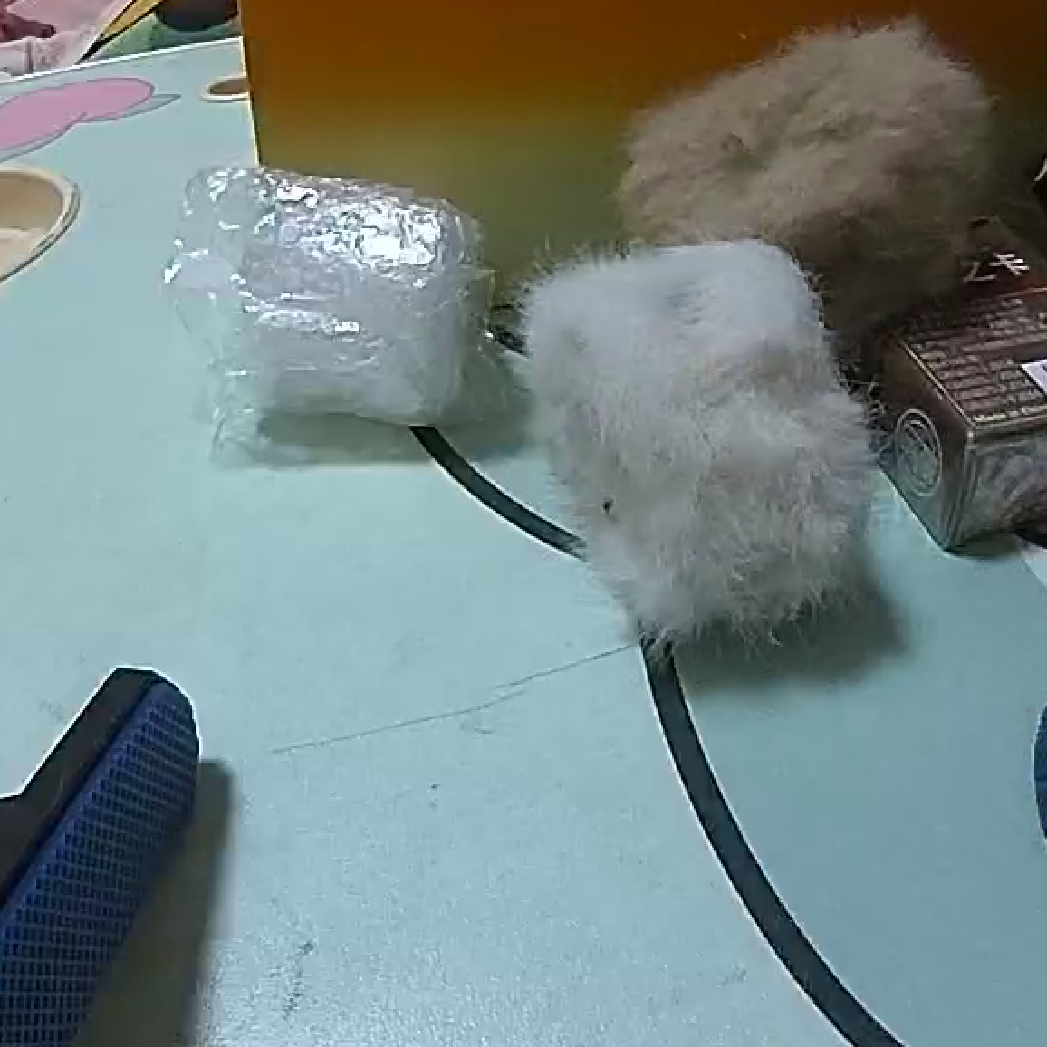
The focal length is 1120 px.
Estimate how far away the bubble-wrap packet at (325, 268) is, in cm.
17.0
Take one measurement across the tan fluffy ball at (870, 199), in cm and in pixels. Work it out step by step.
Actual span: about 4.8 cm
Endpoints: (699, 83), (966, 264)
Span in pixels = sqrt((966 - 699)^2 + (264 - 83)^2) = 323 px
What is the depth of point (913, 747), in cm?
12.1
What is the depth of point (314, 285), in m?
0.159
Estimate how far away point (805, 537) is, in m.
0.124
